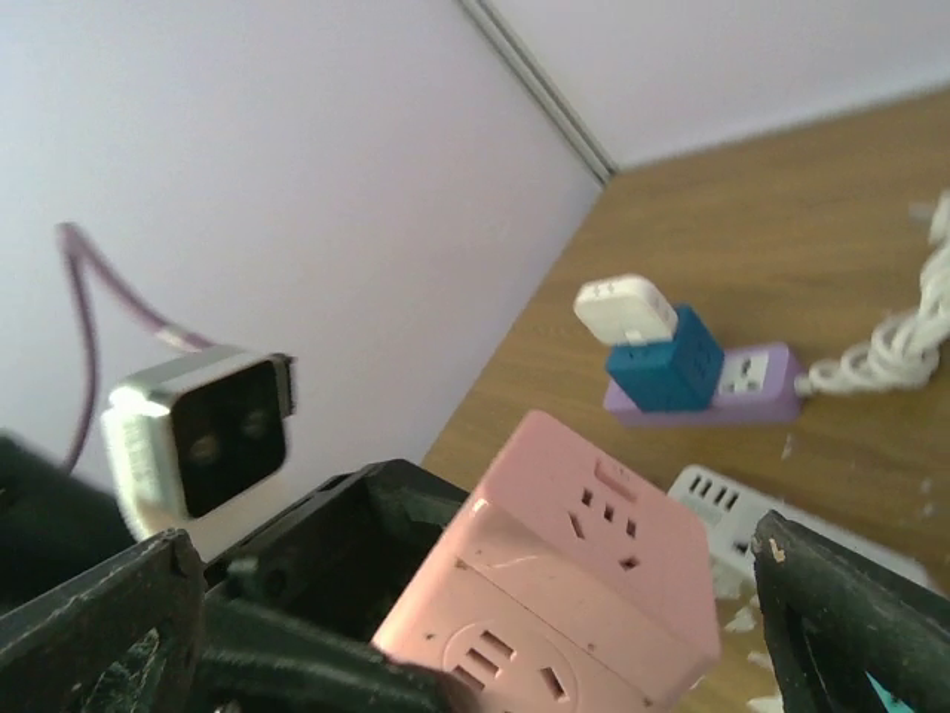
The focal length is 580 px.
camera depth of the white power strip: 37 cm
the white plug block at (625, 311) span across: 7 cm
